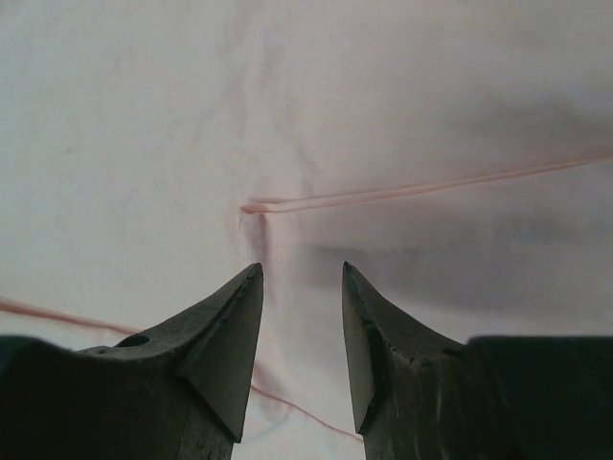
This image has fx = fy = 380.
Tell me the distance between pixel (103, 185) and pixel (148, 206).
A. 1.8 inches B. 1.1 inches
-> B. 1.1 inches
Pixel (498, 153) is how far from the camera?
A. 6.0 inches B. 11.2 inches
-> A. 6.0 inches
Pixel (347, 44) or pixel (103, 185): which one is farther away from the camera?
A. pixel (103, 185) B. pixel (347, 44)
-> A. pixel (103, 185)
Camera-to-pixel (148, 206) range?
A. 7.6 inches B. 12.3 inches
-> A. 7.6 inches
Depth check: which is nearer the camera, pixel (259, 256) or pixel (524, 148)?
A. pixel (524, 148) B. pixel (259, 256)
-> A. pixel (524, 148)
